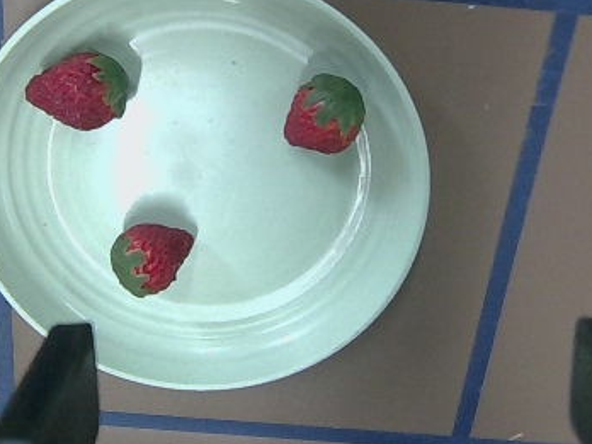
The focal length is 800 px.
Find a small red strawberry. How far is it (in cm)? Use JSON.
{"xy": [324, 119], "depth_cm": 31.4}
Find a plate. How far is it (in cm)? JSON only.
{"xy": [308, 237], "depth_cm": 36.3}
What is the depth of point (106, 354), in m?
0.369
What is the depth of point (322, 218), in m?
0.360
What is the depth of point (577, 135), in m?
0.352
